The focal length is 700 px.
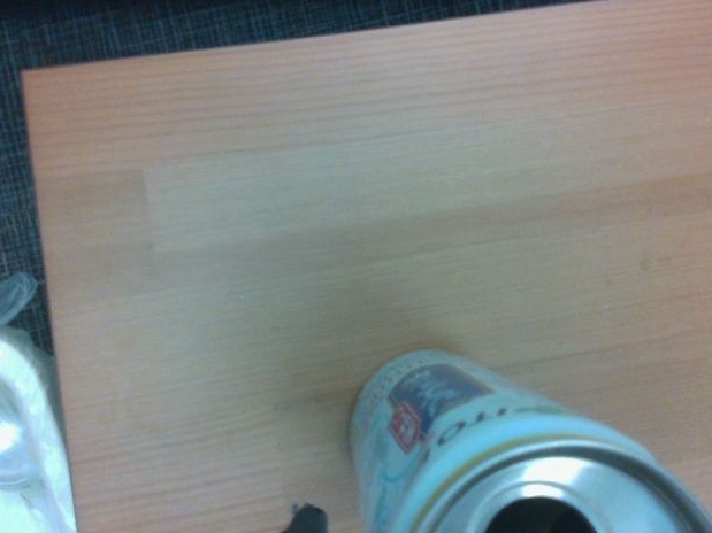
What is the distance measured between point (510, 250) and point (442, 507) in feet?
0.508

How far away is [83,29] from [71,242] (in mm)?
529

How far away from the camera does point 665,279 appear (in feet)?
0.845

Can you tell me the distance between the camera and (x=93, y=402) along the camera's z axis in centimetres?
24.0

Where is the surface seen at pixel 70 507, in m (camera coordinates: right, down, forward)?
(-0.128, 0.108, 0.317)

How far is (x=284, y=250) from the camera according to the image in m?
0.247

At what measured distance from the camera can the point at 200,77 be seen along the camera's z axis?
0.801 ft

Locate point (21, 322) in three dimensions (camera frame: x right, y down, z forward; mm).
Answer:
(-314, 52, 661)

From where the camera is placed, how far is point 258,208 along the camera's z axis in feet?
0.808

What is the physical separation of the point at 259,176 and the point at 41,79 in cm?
8.0

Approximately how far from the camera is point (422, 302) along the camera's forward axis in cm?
25.0

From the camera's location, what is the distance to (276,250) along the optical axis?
0.247m

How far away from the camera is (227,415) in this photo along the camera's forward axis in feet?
0.797

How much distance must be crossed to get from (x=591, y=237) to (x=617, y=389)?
0.184 feet

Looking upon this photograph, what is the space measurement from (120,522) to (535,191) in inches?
7.29

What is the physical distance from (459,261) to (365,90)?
0.070 metres

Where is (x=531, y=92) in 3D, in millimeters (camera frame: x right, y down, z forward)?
(64, -64, 255)

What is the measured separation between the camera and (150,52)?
69.5 cm
